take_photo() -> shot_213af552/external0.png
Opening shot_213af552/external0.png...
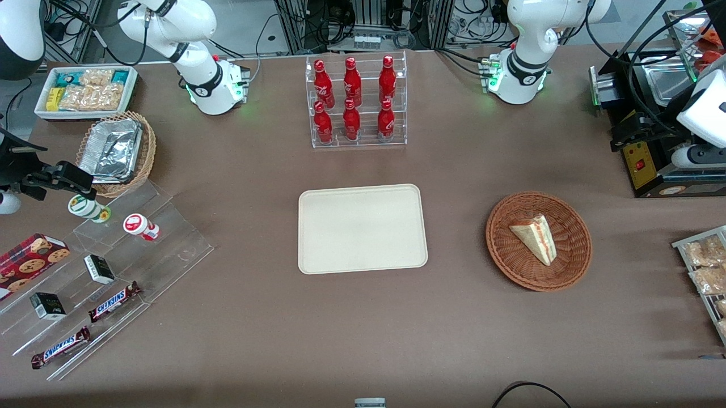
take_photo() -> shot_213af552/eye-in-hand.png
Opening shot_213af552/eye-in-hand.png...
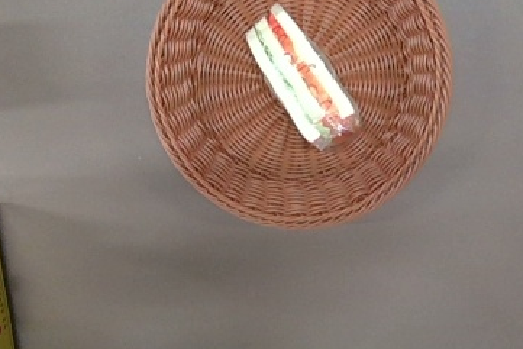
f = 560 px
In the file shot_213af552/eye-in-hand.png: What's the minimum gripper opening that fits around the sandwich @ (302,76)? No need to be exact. 5 cm
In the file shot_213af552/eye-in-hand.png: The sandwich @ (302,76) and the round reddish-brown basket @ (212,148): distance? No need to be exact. 15 cm
